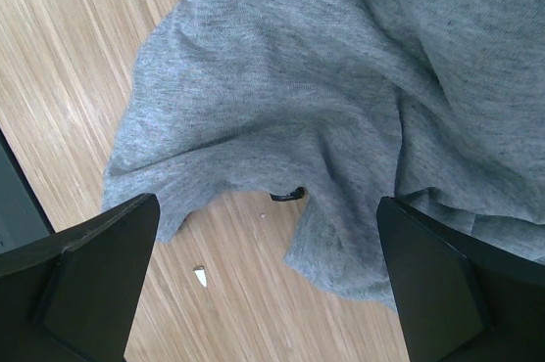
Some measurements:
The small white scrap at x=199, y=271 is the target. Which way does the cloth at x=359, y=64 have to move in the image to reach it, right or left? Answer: Left
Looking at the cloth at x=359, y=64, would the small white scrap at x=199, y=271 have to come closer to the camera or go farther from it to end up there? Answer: Closer
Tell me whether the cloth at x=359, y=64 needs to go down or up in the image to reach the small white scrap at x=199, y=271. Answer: Down
